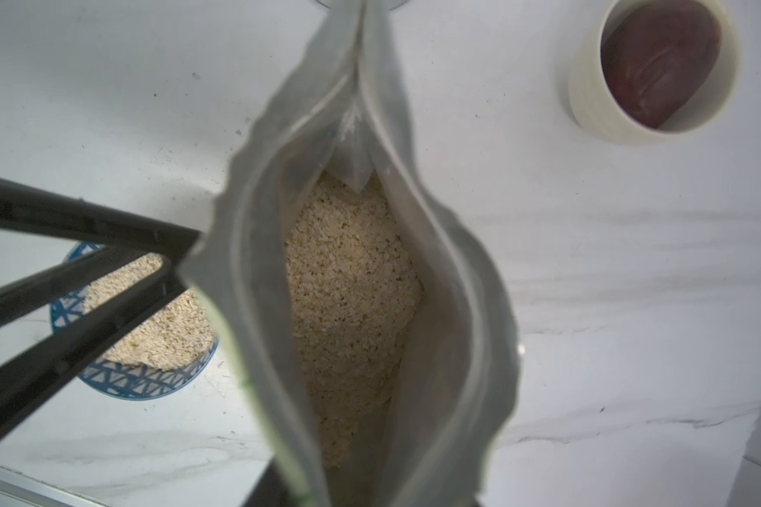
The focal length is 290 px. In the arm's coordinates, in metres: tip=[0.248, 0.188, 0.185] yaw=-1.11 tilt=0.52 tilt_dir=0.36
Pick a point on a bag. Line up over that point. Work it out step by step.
Bag: at (432, 429)
Where the gripper would land: (352, 330)
Error right in the picture ≈ 0.016 m
Error up in the picture ≈ 0.009 m, ignoring height (the point only appears below the landing spot because of the viewpoint)
Picture right, in the arm's axes = (cos(yaw), sin(yaw)) = (cos(-1.11), sin(-1.11)) = (0.445, -0.896)
Picture up, in the arm's axes = (-sin(yaw), cos(yaw)) = (0.896, 0.445)
Move = error right · picture right + error up · picture up = 0.016 · (0.445, -0.896) + 0.009 · (0.896, 0.445) = (0.015, -0.010) m
Goal = tip + move = (0.248, 0.188) + (0.015, -0.010) = (0.263, 0.178) m
Length of the move = √(0.015² + (-0.010)²) = 0.018 m
Lined up before the move (within 0.02 m)? 0.018 < 0.02, so yes
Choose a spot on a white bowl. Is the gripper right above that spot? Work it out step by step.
White bowl: at (600, 116)
Where the gripper would land: (352, 330)
Error right in the picture ≈ 0.196 m
Error up in the picture ≈ 0.167 m
Picture right, in the arm's axes = (cos(yaw), sin(yaw)) = (cos(-1.11), sin(-1.11)) = (0.445, -0.896)
Picture up, in the arm's axes = (-sin(yaw), cos(yaw)) = (0.896, 0.445)
Move = error right · picture right + error up · picture up = 0.196 · (0.445, -0.896) + 0.167 · (0.896, 0.445) = (0.237, -0.101) m
Goal = tip + move = (0.248, 0.188) + (0.237, -0.101) = (0.485, 0.087) m
Length of the move = √(0.237² + (-0.101)²) = 0.258 m
Lined up (within 0.02 m)? 0.258 ≥ 0.02, so no
